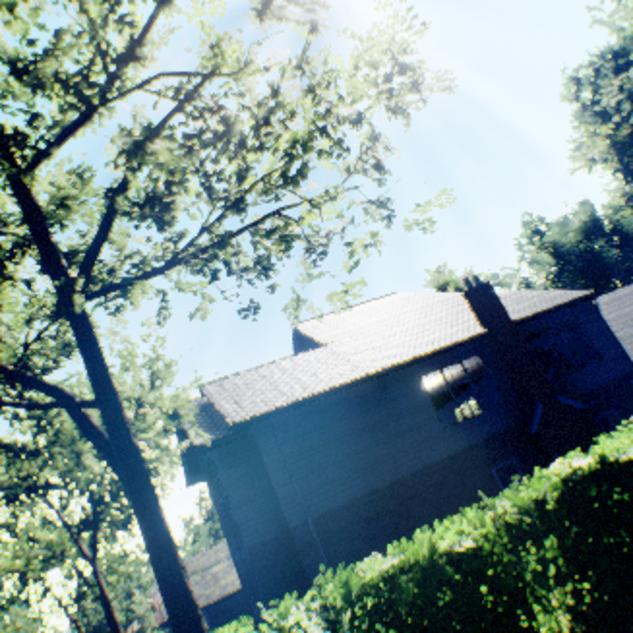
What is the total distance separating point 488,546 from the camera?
9.89 metres

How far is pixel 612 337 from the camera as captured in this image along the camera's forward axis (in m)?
25.0

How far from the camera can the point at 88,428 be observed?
11.4 meters

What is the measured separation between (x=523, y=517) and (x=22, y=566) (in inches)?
1958

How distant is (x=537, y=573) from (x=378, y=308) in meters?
18.3

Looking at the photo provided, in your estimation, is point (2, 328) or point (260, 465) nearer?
point (2, 328)

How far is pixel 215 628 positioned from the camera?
43.4 metres

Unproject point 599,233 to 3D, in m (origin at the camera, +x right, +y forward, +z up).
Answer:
(32.54, 70.01, 9.72)

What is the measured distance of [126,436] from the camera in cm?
1040

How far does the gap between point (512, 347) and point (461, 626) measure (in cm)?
1484

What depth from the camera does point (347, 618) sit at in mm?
9692

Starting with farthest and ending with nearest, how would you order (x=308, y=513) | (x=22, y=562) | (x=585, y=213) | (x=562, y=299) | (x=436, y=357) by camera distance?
(x=585, y=213) > (x=22, y=562) > (x=562, y=299) > (x=436, y=357) > (x=308, y=513)

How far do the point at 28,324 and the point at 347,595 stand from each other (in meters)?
8.98

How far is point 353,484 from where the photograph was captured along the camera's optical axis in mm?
19936

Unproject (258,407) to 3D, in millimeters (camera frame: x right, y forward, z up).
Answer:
(-1855, 20315, -2858)

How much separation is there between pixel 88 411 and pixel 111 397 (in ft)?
5.43

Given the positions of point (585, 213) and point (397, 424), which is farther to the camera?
point (585, 213)

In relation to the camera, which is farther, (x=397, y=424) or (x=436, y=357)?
(x=436, y=357)

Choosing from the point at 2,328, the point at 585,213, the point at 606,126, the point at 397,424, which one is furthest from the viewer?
the point at 585,213

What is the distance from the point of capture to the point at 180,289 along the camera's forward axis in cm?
1291

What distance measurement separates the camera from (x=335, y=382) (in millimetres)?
21158

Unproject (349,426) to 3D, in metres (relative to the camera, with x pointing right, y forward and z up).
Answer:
(1.10, 20.70, -3.55)

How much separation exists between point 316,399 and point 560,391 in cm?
894
